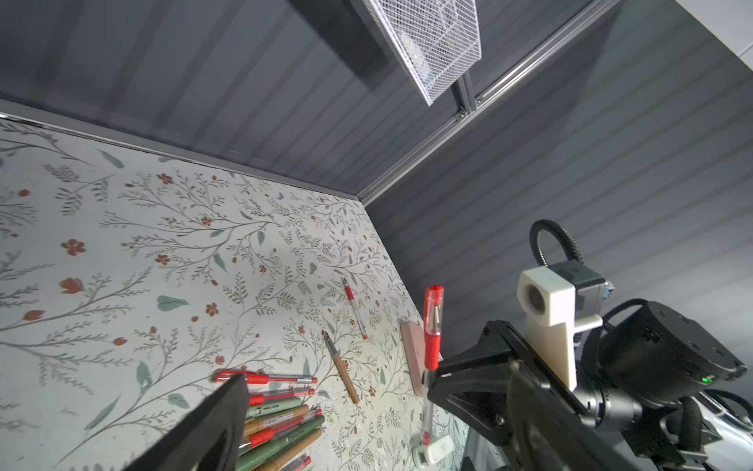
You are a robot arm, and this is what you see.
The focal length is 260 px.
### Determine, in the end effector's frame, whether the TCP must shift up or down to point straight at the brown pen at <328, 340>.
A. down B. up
A

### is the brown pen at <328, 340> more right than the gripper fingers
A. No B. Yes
A

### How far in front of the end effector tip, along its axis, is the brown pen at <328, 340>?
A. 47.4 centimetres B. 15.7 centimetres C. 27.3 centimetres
C

